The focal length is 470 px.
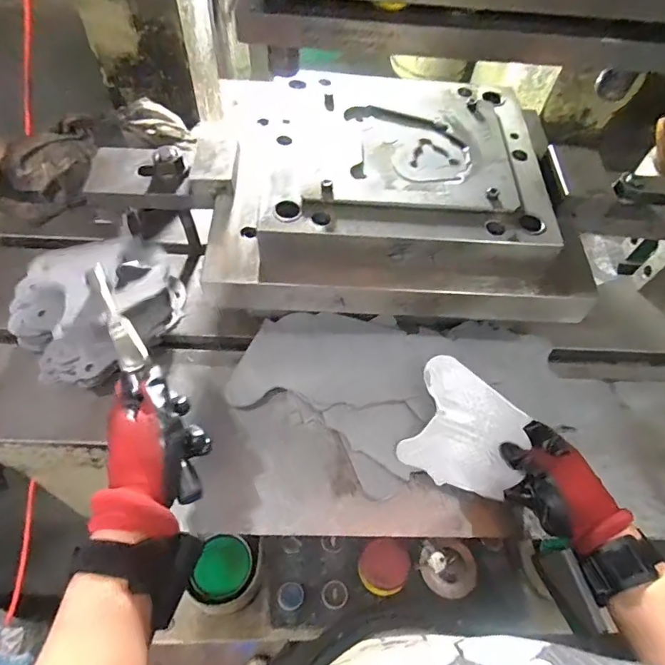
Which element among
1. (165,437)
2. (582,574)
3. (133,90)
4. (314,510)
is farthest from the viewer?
(133,90)

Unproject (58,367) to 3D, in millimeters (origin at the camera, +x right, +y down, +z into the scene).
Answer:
(-312, 39, 538)

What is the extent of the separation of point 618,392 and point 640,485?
0.124 metres

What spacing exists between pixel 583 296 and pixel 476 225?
0.509 ft

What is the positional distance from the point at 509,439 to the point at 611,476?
0.171m

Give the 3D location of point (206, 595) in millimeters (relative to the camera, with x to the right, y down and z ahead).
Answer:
(-138, 289, 520)

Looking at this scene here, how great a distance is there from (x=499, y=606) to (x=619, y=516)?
0.694ft

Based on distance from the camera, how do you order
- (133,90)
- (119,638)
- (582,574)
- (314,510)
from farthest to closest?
1. (133,90)
2. (314,510)
3. (582,574)
4. (119,638)

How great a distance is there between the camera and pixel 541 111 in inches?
33.86

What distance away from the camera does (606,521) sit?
0.426m

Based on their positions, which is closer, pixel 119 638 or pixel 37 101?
pixel 119 638

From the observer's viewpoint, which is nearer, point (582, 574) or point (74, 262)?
point (582, 574)

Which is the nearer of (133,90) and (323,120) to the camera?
(323,120)

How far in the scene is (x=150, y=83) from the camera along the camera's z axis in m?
0.813

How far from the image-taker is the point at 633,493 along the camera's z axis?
0.562 metres

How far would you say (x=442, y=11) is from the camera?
1.029ft

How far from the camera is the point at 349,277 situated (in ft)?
1.732

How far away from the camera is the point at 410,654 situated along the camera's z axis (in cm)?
27.5

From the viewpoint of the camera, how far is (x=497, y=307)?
0.529m

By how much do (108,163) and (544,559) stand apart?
64.9 cm

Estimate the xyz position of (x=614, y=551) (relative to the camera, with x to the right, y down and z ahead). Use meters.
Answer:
(0.242, 0.187, 0.405)

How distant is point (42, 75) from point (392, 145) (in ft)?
4.866

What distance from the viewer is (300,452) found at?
1.841ft
